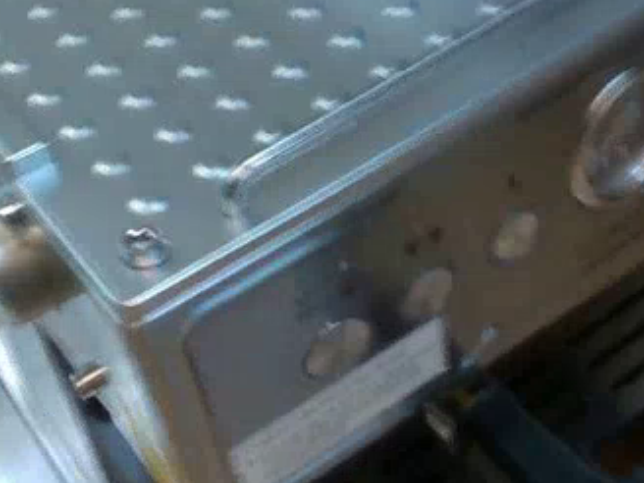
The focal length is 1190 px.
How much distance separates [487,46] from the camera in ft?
0.97

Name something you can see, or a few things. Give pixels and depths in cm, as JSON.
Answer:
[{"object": "espresso machine", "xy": [285, 99], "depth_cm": 29.1}]

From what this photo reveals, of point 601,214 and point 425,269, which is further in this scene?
point 601,214

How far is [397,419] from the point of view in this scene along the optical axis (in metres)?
0.34

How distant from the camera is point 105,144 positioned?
28.9cm

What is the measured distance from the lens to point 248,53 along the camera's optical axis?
30.6 cm

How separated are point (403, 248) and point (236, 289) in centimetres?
5.0

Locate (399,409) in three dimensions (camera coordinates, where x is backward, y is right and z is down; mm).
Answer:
(-339, 22, 48)

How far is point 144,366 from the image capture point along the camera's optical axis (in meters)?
0.27

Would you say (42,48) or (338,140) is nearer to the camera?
(338,140)

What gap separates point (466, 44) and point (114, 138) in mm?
90

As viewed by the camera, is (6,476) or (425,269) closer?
(425,269)

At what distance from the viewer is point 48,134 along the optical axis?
0.29 meters

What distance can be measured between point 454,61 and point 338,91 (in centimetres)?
3.0

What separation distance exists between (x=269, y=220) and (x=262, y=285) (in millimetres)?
16

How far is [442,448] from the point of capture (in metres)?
0.54

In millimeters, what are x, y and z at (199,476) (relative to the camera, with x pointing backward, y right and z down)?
(-302, -31, 60)

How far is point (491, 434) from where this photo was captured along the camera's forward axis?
0.37 metres
